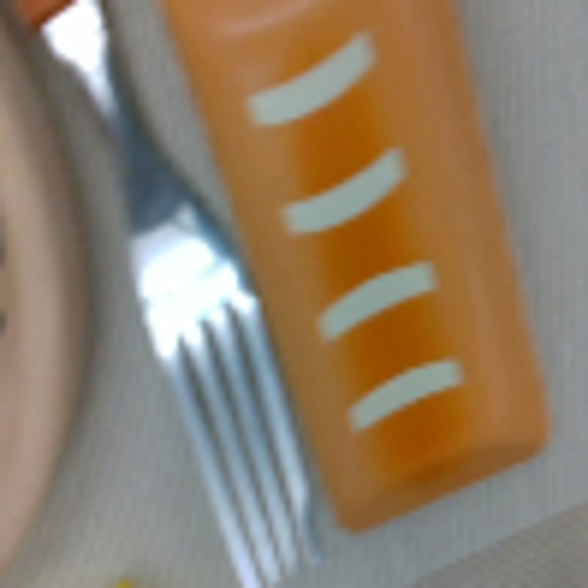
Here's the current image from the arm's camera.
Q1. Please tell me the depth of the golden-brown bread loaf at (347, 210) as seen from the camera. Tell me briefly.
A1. Depth: 4.9 inches.

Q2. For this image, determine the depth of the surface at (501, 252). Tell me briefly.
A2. Estimated at 5.2 inches.

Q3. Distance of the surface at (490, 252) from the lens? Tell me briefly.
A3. It's about 5.1 inches away.

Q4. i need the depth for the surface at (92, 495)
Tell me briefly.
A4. Approximately 6.6 inches.

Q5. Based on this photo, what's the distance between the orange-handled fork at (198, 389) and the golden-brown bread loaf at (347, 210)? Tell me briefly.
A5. roughly 1.9 inches

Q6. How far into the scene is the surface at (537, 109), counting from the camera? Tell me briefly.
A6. Estimated at 5.5 inches.

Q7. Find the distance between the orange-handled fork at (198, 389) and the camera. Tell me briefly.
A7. It's roughly 6.1 inches from the lens.

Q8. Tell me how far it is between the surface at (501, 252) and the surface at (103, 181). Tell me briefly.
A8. Around 3.1 inches, point to point.

